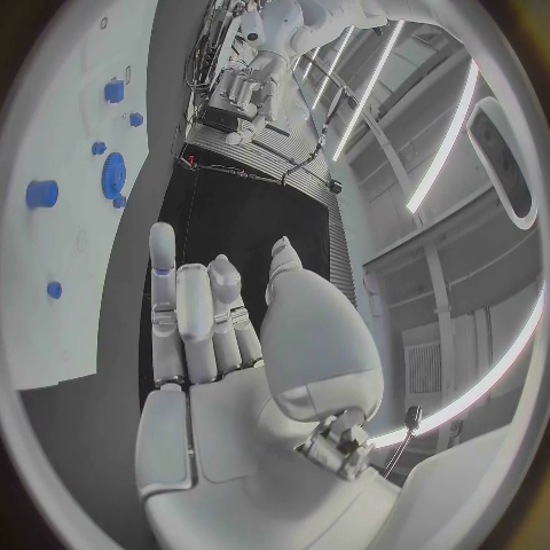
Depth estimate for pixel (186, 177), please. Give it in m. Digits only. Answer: 0.79
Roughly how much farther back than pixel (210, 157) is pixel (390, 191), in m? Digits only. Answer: 1.28
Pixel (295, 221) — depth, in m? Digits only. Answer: 1.22
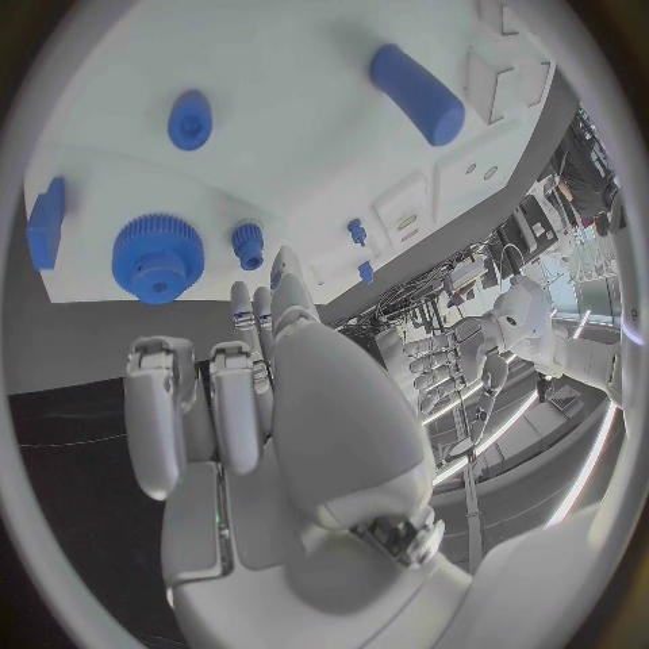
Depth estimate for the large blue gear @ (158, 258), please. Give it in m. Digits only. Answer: 0.07
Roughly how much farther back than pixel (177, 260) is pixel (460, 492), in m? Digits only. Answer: 1.93
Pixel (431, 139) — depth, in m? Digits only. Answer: 0.04
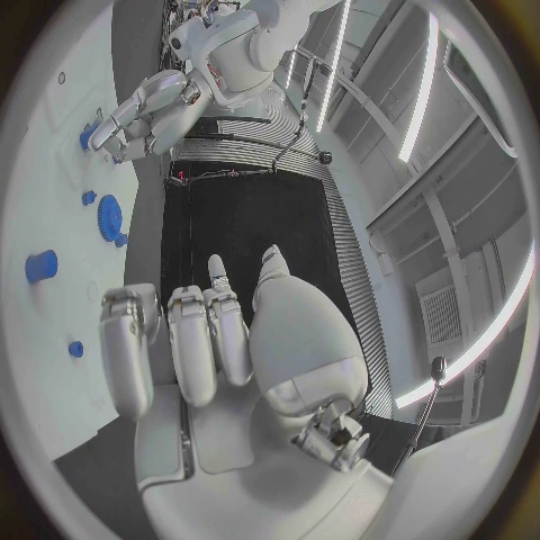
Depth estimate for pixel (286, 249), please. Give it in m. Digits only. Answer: 1.06
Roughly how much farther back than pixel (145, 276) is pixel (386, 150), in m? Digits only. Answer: 1.45
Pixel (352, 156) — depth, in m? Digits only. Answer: 2.36
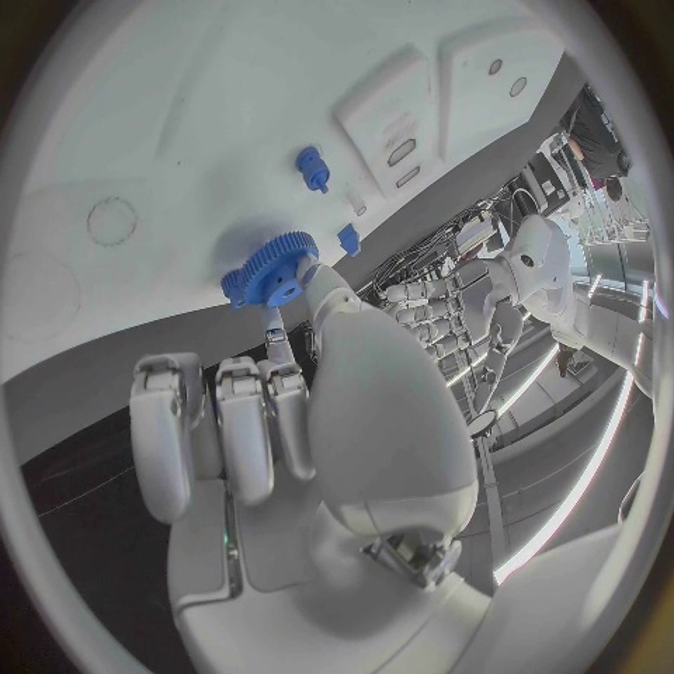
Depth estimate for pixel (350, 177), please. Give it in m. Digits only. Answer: 0.12
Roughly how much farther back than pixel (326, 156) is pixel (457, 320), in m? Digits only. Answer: 0.13
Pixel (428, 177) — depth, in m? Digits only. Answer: 0.16
